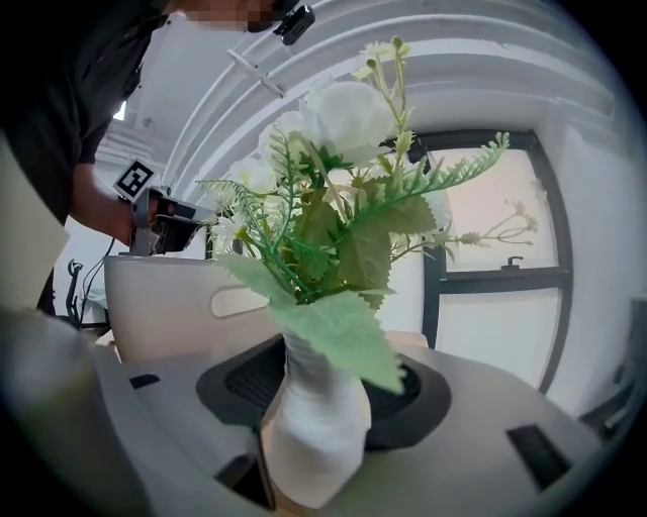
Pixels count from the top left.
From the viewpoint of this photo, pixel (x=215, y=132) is 78.9 centimetres away.
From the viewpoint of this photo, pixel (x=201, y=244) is 183.0 centimetres away.
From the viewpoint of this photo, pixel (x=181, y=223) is 20.2 centimetres away.
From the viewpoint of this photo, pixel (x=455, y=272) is 58.8 centimetres away.
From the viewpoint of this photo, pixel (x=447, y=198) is 62.9 centimetres away.
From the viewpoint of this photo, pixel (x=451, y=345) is 55.7 centimetres away.
